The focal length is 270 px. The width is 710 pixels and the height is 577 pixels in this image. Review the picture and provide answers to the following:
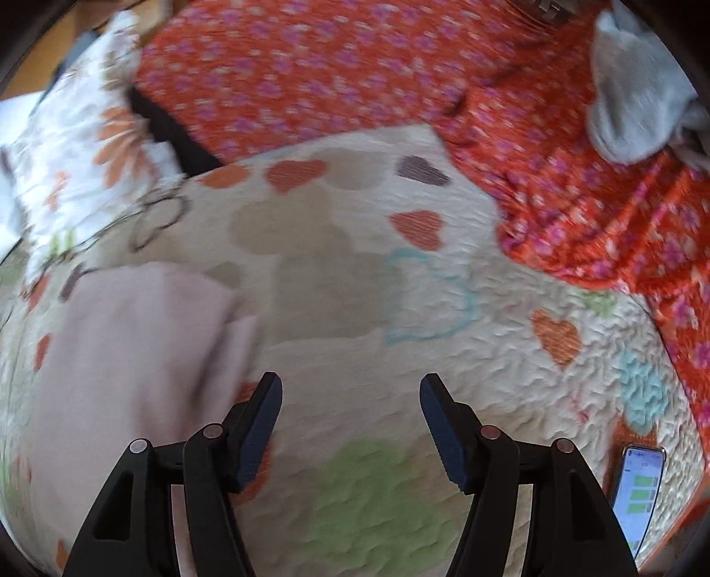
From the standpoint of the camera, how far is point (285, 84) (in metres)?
0.323

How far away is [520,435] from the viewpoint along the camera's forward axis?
146mm

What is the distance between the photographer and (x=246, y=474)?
0.064 meters

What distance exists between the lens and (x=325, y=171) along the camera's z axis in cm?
31.9

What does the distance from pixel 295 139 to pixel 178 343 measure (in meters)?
0.408

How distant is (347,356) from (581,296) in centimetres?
24.3

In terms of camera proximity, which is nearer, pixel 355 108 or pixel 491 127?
pixel 491 127

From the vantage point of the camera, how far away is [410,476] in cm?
14.0

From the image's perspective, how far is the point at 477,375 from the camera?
178 mm

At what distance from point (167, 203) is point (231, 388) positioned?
31.8 centimetres

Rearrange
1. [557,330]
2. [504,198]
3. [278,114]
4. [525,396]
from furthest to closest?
[278,114] → [504,198] → [557,330] → [525,396]

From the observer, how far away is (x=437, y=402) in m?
0.091

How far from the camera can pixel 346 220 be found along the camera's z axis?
0.882ft

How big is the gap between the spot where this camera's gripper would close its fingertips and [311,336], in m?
0.081

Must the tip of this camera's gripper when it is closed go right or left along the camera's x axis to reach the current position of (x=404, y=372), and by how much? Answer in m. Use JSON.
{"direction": "right", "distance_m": 0.036}

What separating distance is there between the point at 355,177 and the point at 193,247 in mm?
207

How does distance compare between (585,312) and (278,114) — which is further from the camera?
(278,114)

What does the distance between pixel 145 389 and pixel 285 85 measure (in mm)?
452

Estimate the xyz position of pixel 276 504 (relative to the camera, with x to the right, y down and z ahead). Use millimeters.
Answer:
(-45, 121, 130)

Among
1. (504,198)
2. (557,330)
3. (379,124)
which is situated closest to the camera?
(557,330)

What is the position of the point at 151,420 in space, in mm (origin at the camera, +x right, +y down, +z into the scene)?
(-120, 69, 121)

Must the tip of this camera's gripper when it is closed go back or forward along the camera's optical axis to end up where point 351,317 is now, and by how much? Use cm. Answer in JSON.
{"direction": "forward", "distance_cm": 8.2}

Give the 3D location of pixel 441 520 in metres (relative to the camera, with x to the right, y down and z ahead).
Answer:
(0.054, 0.129, 0.119)

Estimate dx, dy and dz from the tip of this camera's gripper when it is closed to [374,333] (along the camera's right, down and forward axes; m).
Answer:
(0.017, -0.016, 0.074)

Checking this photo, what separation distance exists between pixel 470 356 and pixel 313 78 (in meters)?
0.450

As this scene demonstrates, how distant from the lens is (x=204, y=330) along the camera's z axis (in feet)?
0.574

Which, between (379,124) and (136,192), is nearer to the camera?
(136,192)
